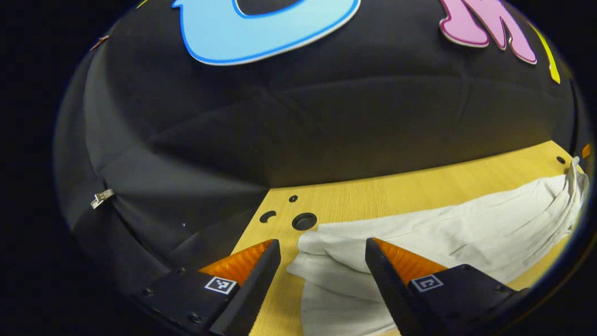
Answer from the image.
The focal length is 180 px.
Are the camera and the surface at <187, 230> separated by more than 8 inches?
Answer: yes
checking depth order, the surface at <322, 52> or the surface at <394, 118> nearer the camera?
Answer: the surface at <322, 52>
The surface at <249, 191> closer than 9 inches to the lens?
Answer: no
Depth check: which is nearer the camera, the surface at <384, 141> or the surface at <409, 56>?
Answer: the surface at <409, 56>
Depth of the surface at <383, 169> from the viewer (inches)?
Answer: 14.8 inches
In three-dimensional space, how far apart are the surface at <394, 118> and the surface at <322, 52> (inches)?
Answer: 6.8 inches
